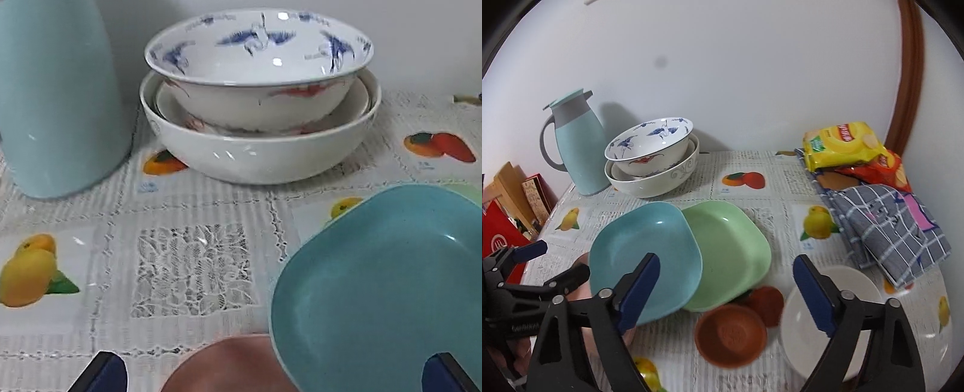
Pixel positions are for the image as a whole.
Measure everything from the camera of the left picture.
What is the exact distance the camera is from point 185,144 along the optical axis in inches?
9.63

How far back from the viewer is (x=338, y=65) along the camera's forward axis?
30.8 centimetres

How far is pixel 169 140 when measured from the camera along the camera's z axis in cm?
25.5

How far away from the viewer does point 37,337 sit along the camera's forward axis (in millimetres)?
202

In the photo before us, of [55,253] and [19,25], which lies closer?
[19,25]

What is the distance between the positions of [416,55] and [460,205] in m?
0.307

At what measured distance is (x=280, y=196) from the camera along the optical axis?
0.928ft

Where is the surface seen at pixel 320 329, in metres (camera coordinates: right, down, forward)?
(0.038, 0.063, 0.165)

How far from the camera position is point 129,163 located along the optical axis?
326 millimetres

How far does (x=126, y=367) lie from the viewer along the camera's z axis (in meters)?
0.188

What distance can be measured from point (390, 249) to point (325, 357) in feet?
0.222

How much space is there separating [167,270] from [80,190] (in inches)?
4.90

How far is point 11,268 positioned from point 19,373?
0.089 meters

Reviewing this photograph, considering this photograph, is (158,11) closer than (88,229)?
No

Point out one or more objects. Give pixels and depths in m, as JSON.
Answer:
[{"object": "blue plate", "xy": [419, 316], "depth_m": 0.164}, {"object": "pale blue jug", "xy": [42, 76], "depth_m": 0.233}]

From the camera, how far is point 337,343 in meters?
0.162

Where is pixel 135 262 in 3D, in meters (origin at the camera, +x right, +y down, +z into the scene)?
(-0.073, 0.043, 0.243)

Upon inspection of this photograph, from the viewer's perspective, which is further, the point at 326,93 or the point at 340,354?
the point at 326,93
